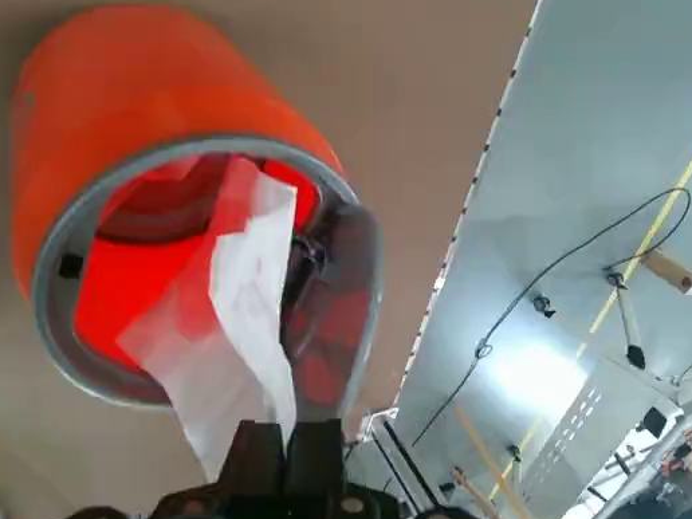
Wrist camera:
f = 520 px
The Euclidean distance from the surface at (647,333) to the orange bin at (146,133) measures 3.335 m.
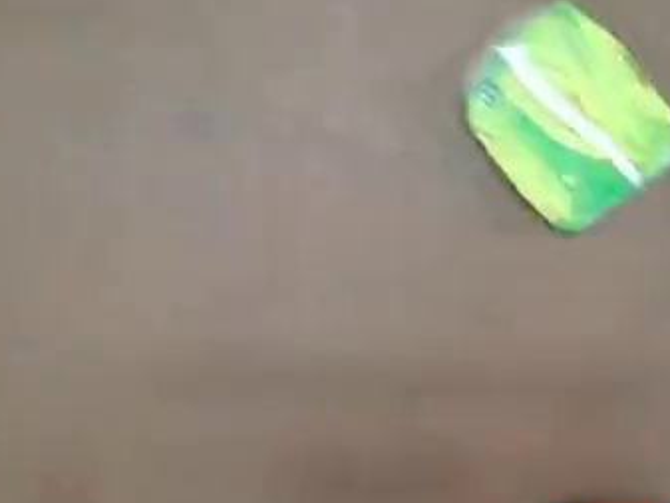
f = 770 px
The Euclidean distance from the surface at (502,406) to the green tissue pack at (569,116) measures 0.222 m.
